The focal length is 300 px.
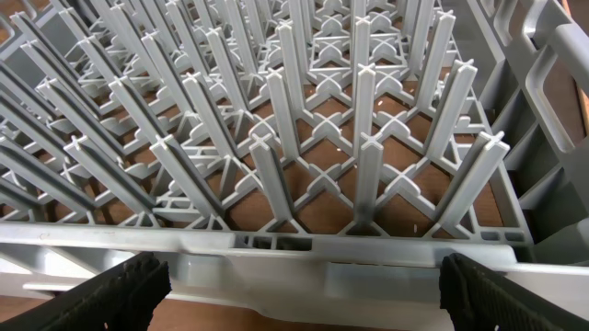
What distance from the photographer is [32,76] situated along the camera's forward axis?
1.089 ft

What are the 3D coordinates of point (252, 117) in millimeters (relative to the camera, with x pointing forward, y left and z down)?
(263, 39, -43)

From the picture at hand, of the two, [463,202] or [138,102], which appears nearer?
[463,202]

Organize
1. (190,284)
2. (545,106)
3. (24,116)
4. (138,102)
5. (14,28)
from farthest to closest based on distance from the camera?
(14,28)
(24,116)
(138,102)
(545,106)
(190,284)

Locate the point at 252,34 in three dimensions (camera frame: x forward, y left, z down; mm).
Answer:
(327, 49, -145)

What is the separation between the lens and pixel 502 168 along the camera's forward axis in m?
0.204

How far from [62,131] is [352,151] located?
0.908 feet

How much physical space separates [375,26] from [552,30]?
0.187m

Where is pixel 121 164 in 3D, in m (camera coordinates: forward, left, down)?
(0.250, 0.148, -0.002)

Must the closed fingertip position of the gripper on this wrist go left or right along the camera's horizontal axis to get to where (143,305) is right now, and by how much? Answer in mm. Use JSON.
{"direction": "left", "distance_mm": 43}

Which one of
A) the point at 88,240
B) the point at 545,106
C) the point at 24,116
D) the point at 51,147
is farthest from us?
the point at 51,147

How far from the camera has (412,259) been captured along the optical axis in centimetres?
9.8

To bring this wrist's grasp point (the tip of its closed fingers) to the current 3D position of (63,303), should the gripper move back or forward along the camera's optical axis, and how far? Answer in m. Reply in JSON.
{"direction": "back", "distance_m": 0.034}

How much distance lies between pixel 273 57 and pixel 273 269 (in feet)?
0.825

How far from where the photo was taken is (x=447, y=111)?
18.1cm

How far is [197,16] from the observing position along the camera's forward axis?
0.398 meters

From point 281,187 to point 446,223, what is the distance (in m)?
0.103

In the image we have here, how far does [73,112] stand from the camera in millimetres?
216

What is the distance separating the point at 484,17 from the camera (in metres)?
0.239

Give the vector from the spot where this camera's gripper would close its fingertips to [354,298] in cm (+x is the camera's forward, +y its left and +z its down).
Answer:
(2.4, -2.4, 2.0)

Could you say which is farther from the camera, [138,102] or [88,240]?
[138,102]

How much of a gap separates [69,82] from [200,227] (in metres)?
0.197

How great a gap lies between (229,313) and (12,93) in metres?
0.331

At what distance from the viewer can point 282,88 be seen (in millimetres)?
178

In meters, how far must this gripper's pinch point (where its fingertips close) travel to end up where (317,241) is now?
0.013

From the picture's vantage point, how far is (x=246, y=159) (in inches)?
9.88

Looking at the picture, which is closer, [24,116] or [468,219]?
[468,219]
